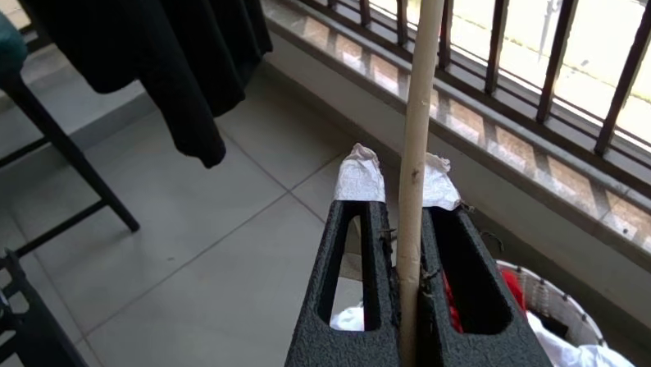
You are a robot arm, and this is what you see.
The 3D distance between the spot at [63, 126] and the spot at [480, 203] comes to 118.7 cm.
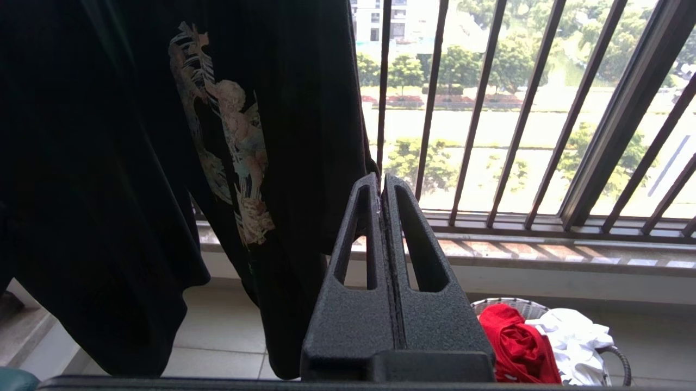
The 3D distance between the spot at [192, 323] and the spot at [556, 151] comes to 133.0 cm.
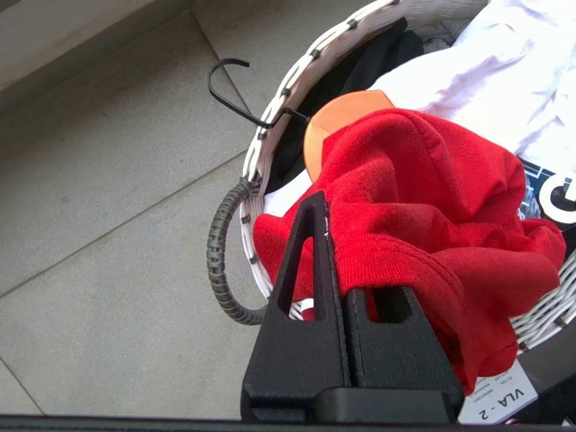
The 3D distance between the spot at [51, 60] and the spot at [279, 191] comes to 36.8 cm.
